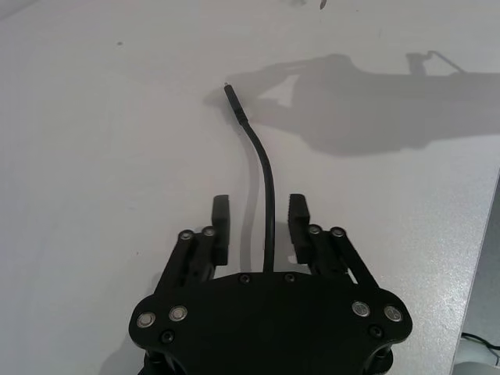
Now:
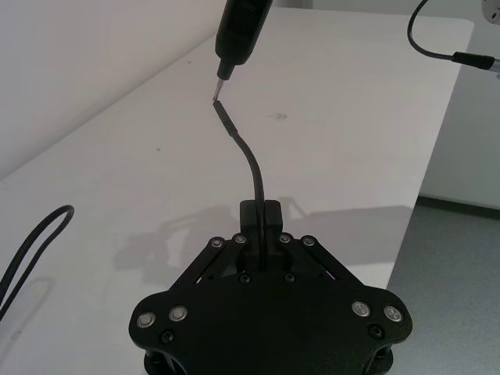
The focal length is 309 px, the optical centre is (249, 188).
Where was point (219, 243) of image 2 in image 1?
on the gripper
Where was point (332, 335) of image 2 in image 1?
on the gripper
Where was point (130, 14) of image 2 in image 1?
out of view
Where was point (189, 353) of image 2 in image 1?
on the gripper
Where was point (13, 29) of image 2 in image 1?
out of view
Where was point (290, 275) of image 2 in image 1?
on the gripper
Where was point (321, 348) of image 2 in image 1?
on the gripper
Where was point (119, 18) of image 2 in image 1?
out of view
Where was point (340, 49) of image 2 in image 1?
out of view
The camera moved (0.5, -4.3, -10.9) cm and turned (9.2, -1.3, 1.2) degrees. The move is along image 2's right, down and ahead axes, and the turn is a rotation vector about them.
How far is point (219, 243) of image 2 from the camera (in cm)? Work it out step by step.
Match in image 1: it moves with the camera, so can't triangulate
Estimated depth ~ 15.2 cm
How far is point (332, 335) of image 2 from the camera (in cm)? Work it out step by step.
Match in image 1: it moves with the camera, so can't triangulate
Estimated depth ~ 9.8 cm
